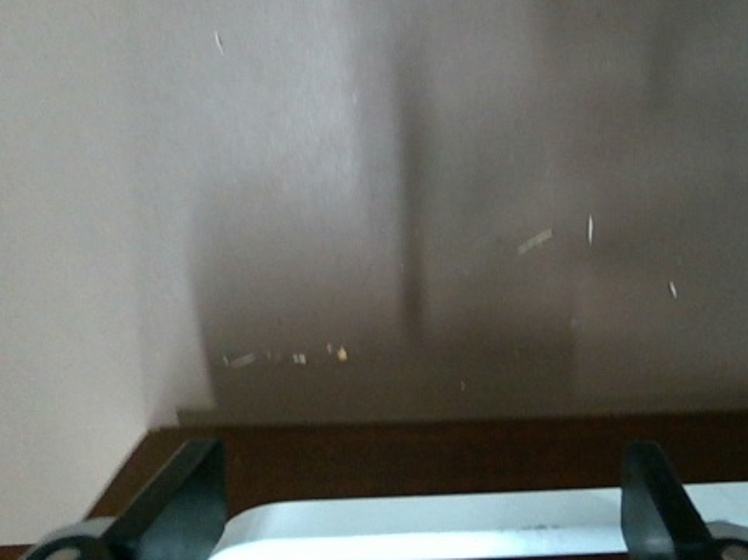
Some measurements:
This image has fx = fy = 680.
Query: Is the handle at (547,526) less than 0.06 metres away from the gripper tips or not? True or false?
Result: True.
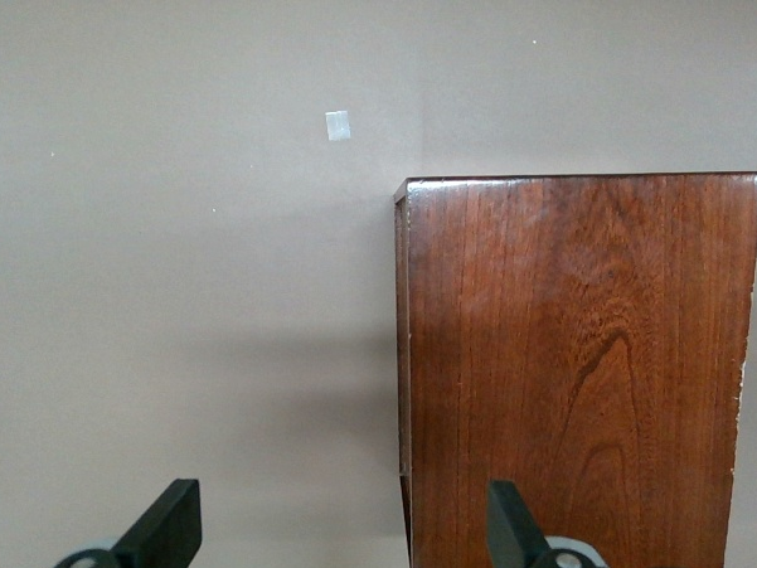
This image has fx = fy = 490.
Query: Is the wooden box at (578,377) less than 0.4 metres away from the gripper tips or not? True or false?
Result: True.
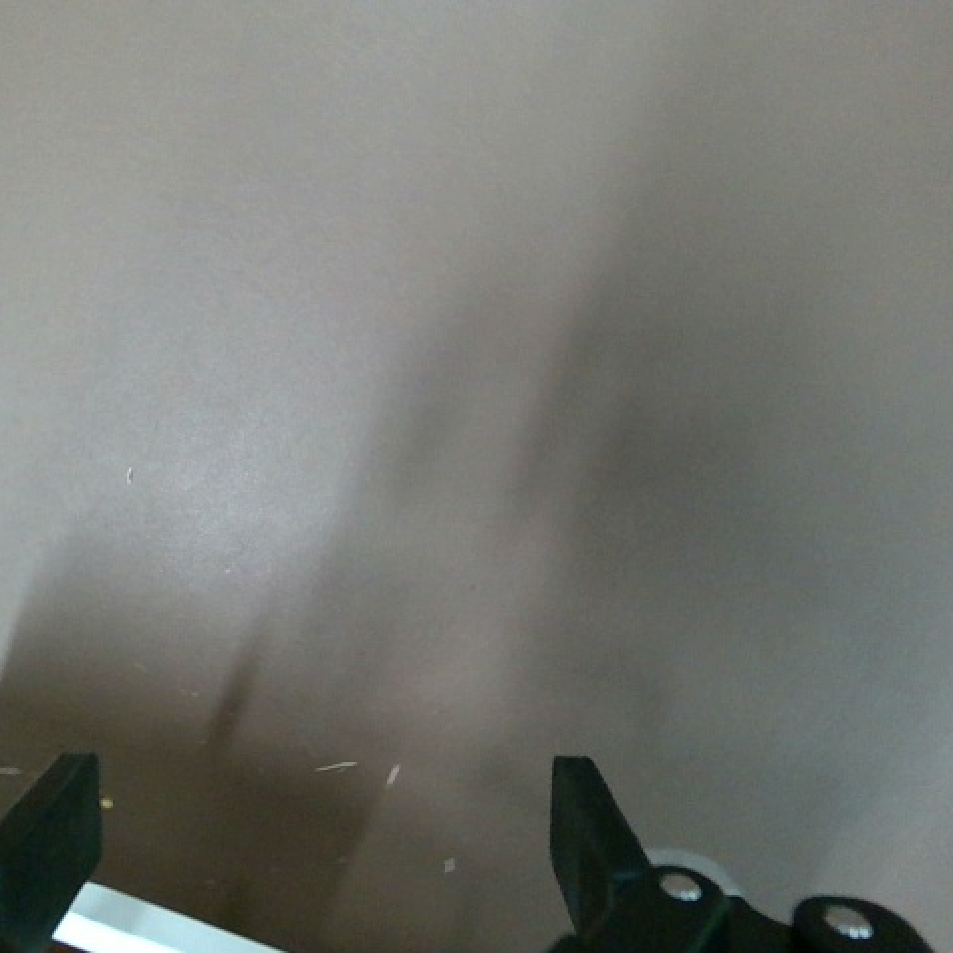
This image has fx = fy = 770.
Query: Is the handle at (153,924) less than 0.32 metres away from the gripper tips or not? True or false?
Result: True.
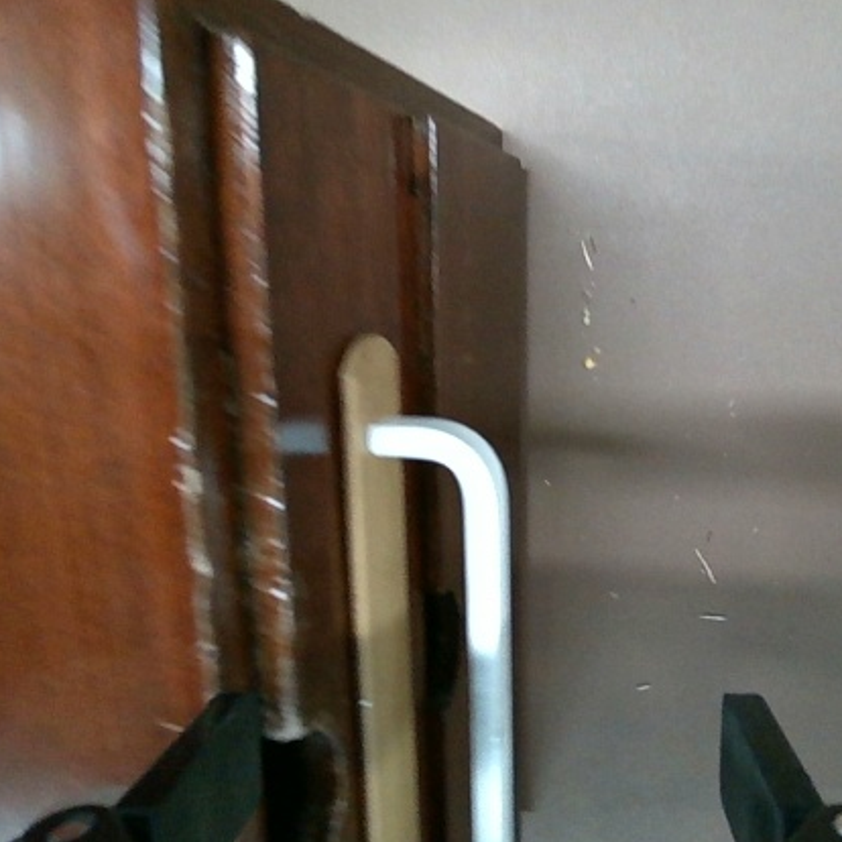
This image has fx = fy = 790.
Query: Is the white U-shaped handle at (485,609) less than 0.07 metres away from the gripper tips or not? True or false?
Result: True.
